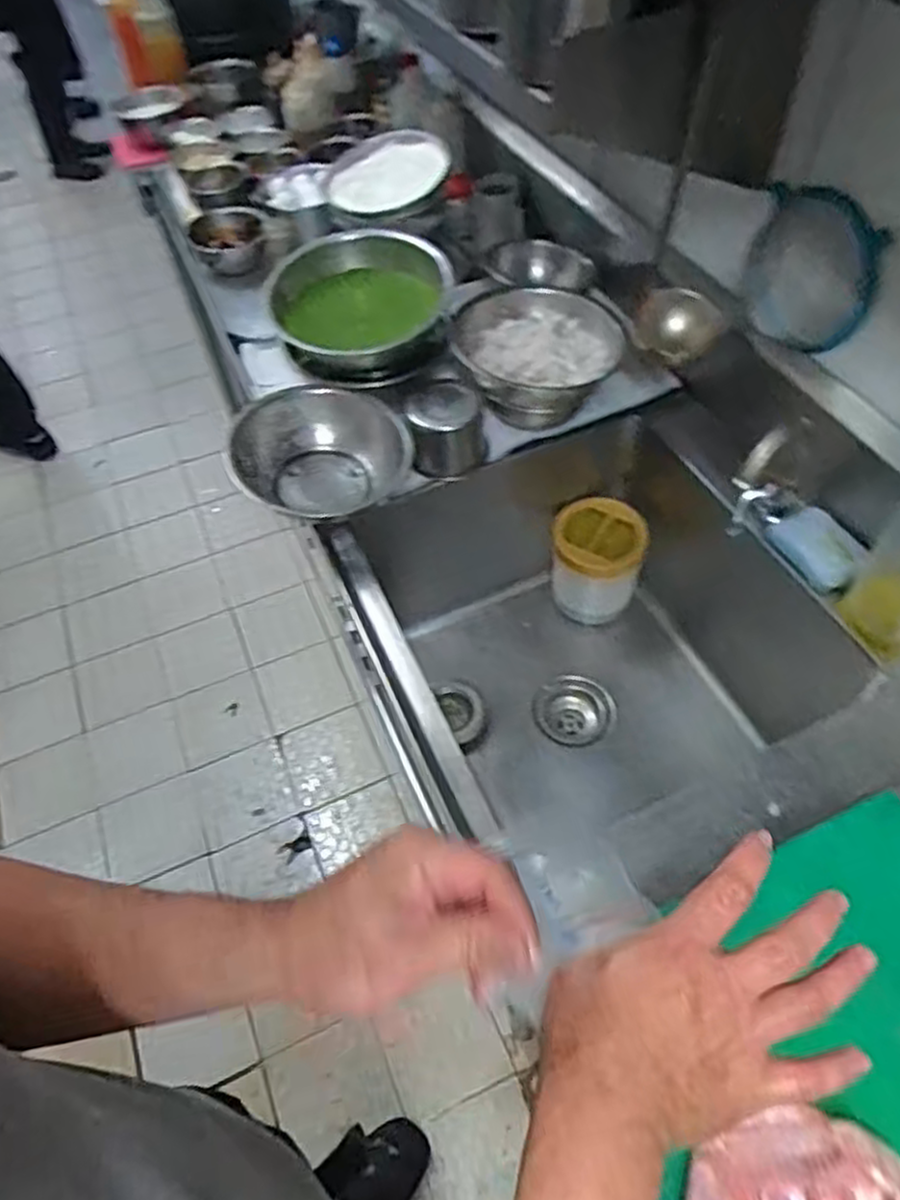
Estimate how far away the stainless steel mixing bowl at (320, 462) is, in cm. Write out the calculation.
Opposite edges: (225, 452), (414, 452)
Real size ≈ 27.8 cm
Apparent size = 414 - 225 = 189 px
Focal length ≈ 750 px
Depth = focal length × real size / apparent size = 750 × 27.8 / 189 = 110.3 cm
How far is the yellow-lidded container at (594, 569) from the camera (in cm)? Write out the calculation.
Opposite edges: (599, 497), (599, 625)
Real size ≈ 22.6 cm
Apparent size = 625 - 497 = 128 px
Depth = focal length × real size / apparent size = 750 × 22.6 / 128 = 132.4 cm
